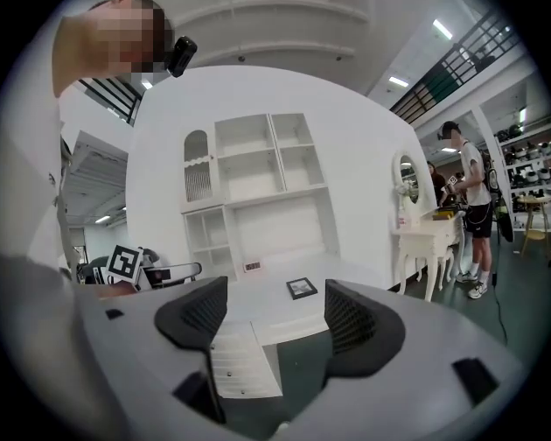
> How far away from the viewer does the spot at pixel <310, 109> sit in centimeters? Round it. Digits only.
110
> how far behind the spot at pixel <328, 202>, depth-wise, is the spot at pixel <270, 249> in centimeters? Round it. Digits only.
18
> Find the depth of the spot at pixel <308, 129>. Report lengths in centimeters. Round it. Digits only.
85
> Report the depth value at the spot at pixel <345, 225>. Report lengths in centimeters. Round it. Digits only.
108
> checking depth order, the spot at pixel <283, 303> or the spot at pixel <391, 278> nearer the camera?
spot at pixel <283, 303>
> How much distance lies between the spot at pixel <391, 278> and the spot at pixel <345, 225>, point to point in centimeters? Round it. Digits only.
89
